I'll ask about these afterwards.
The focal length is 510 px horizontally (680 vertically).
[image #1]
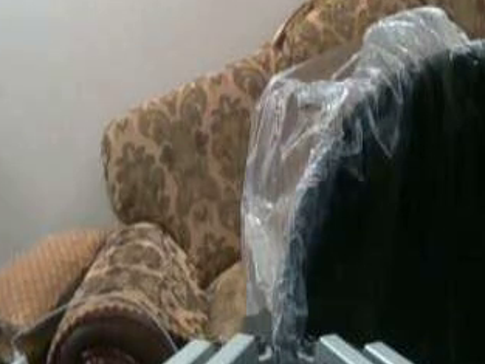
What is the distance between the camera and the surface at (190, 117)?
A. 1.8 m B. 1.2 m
A
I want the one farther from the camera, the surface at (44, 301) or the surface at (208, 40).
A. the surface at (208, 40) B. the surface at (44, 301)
A
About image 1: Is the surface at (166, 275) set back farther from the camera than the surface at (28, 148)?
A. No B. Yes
A
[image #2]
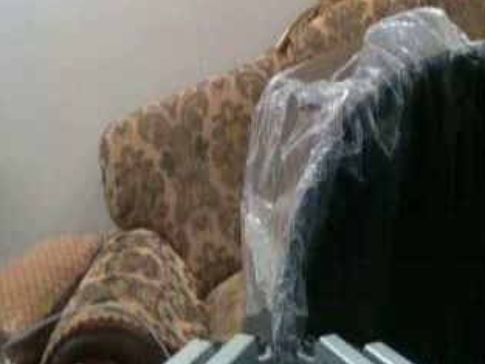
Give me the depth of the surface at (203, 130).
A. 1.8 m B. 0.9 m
A
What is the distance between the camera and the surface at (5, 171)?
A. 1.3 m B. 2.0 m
B
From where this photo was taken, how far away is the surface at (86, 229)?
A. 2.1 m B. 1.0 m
A
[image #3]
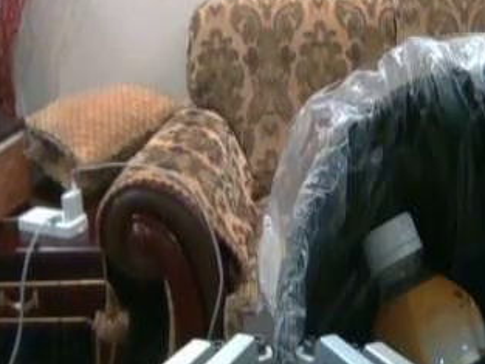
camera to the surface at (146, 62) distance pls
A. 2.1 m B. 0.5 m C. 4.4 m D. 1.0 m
A
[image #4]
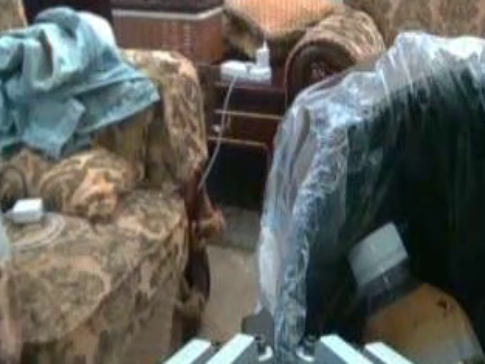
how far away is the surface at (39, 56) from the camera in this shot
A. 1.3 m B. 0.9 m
A
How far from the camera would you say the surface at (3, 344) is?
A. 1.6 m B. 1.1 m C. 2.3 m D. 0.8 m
D
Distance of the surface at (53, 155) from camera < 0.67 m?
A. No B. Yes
A
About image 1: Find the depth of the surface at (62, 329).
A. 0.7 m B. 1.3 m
B
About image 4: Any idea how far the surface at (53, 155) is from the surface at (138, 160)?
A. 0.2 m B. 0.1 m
A
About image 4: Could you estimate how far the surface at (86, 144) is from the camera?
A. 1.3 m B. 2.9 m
A
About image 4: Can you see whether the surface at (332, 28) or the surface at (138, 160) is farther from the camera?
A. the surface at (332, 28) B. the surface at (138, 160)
A
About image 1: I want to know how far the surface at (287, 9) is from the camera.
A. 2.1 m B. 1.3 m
A
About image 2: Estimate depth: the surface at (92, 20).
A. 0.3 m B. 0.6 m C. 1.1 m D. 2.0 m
D
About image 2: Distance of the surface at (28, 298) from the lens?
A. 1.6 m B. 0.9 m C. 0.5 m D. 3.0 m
A
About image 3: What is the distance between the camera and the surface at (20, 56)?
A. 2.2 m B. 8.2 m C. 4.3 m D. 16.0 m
A
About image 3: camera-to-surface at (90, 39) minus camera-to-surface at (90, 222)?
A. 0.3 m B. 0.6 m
B
